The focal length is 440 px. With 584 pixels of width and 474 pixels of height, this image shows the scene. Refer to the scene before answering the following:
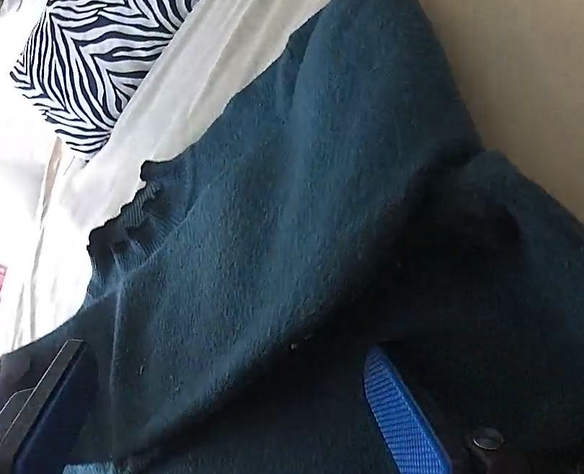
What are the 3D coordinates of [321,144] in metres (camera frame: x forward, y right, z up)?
(0.170, 0.012, 0.036)

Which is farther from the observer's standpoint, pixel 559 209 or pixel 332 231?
pixel 332 231

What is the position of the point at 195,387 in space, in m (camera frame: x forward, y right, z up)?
(0.189, -0.042, -0.068)

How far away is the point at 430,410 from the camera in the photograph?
8.8 cm

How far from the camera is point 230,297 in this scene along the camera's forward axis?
19.7 centimetres

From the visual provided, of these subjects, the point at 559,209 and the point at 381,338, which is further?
the point at 381,338

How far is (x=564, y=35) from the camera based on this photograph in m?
0.117

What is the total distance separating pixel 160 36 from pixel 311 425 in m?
0.664

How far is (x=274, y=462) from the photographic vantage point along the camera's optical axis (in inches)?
6.00

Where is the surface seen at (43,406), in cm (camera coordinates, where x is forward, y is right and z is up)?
(8.1, -5.3, -3.7)

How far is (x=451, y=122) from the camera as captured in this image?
0.124 m

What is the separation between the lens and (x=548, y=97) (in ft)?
0.390

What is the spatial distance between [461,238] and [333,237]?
0.137 ft

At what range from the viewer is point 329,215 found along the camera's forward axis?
0.152m

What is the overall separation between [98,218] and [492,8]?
47.9cm

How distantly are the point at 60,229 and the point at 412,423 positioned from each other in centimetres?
74.4

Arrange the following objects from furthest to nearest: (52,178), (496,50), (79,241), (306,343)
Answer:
(52,178)
(79,241)
(306,343)
(496,50)

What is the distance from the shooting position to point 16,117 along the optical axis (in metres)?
1.966

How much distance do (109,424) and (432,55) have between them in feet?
0.857

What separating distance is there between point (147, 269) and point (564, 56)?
0.249m

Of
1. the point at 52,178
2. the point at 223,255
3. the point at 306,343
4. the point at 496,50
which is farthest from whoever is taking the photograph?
the point at 52,178

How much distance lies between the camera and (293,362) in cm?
16.9

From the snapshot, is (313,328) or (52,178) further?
(52,178)
